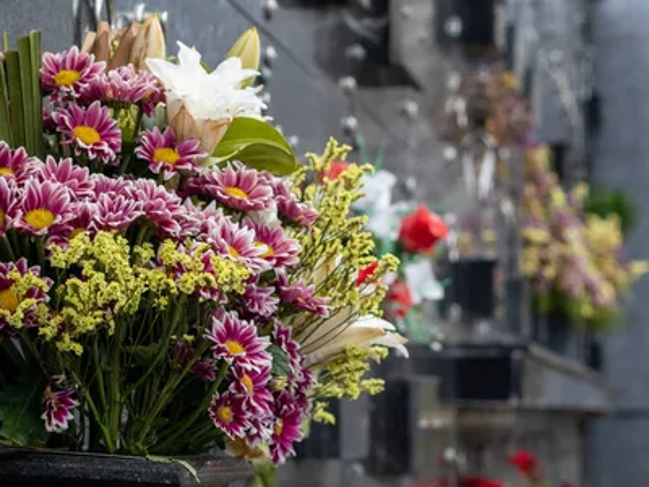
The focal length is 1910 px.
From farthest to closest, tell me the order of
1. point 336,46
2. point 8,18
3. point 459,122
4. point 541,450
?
point 541,450
point 459,122
point 336,46
point 8,18

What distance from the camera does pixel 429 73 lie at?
7.81 metres

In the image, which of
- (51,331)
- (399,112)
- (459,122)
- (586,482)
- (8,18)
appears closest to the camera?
(51,331)

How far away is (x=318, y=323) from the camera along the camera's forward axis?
2.57 meters

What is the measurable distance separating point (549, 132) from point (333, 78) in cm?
665

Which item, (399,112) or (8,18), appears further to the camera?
(399,112)

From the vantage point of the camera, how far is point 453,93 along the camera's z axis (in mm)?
8374

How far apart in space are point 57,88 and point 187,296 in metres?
0.34

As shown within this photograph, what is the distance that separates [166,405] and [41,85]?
0.44 meters

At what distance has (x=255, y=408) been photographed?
2364 mm

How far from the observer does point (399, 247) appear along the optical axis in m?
5.29

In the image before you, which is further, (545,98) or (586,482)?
(586,482)

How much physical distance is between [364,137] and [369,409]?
2.97 feet

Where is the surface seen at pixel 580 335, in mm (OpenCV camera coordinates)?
(1780, 639, 13311)

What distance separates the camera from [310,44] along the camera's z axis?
537 centimetres

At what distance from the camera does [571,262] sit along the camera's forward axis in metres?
11.5

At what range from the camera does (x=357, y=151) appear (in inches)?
235

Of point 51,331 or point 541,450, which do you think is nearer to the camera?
point 51,331

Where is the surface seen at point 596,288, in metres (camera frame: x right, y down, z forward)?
(1.71, 0.28, 12.04)

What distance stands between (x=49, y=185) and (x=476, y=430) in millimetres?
6830

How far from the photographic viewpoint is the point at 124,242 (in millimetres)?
2263

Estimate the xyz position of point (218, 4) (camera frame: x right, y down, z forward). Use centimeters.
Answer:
(-23, -52, 419)

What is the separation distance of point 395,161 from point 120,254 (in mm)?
4748
